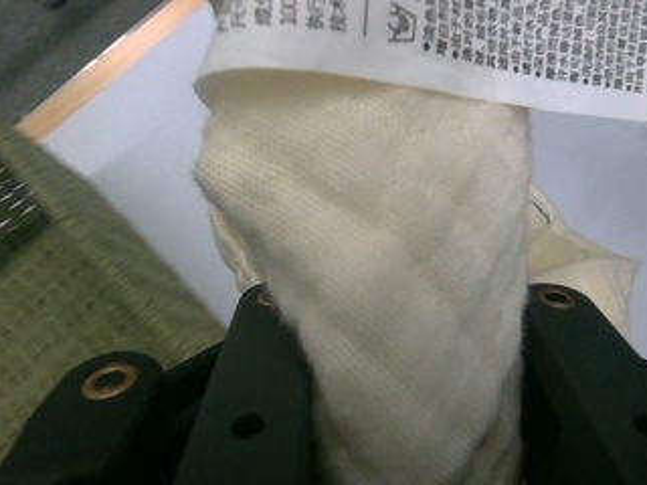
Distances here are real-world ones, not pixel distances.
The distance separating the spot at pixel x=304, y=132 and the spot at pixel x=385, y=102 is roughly 1.2 cm.
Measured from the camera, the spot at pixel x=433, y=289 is 6.1 cm away.
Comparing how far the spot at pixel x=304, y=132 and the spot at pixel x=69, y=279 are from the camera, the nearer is the spot at pixel x=304, y=132.
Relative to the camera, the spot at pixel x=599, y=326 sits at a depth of 7.0 cm.
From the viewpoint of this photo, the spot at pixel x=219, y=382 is 6.4 cm away.
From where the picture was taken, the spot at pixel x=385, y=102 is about 6.0 cm away.
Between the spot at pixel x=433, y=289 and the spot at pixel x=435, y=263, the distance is 0.4 cm.
